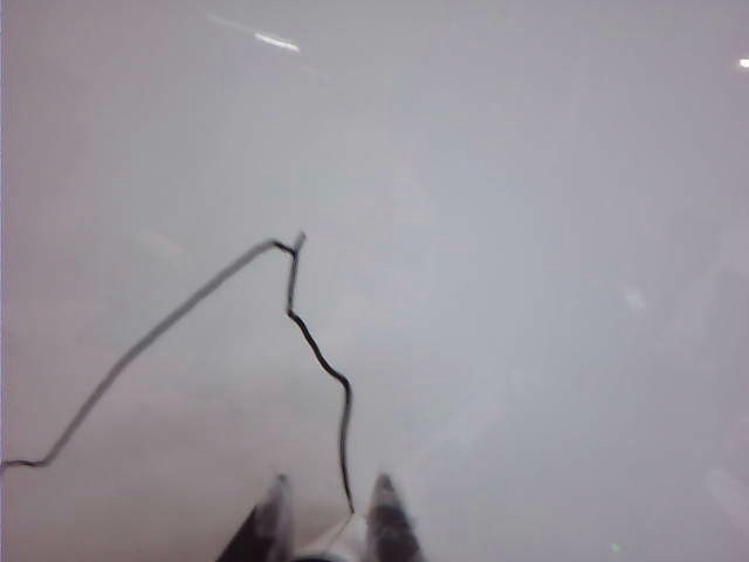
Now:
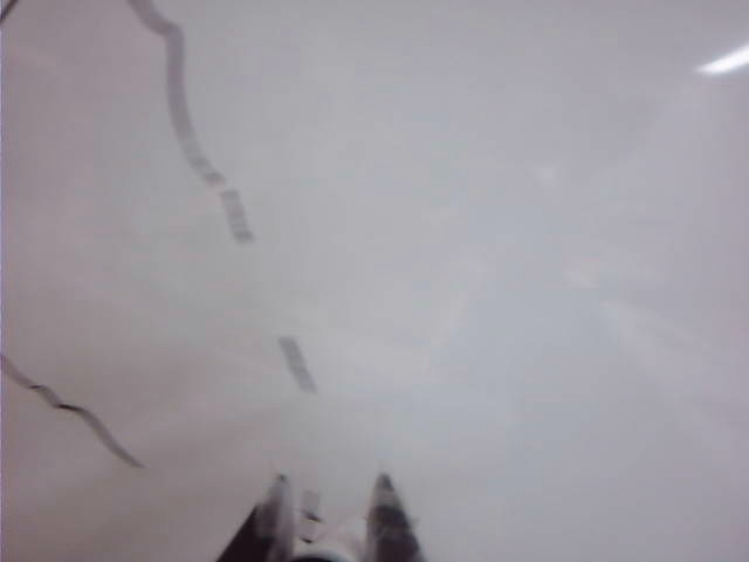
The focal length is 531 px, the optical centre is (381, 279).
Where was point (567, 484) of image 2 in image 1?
out of view
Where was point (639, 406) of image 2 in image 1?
out of view
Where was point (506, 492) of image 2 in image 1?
out of view
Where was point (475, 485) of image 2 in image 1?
out of view
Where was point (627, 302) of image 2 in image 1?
out of view
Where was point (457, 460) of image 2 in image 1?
out of view
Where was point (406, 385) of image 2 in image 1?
out of view
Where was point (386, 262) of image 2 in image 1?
out of view
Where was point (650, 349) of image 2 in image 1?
out of view
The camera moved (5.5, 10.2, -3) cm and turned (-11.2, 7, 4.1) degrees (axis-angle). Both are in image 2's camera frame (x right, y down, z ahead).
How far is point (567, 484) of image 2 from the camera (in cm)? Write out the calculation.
In image 1: out of view, so can't triangulate
Depth by eye ~ 22.4 cm
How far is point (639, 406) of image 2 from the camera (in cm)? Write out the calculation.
In image 1: out of view, so can't triangulate
Depth by eye ~ 21.1 cm
